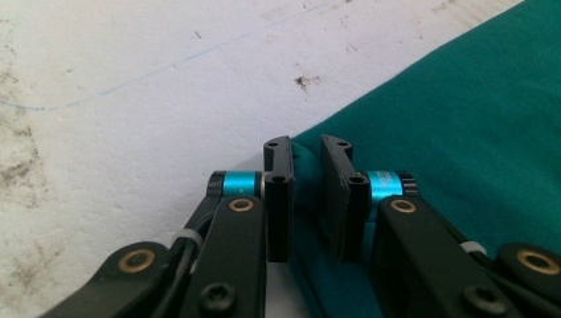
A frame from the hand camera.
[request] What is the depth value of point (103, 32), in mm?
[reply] 137 mm.
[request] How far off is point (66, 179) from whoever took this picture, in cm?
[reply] Close to 10.3 cm.
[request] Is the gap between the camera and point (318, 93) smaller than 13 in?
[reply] yes
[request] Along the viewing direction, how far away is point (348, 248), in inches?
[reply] Roughly 3.2 in from the viewpoint.
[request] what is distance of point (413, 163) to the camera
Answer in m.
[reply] Maybe 0.112 m.
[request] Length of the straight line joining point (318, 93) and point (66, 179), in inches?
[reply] approx 4.3 in
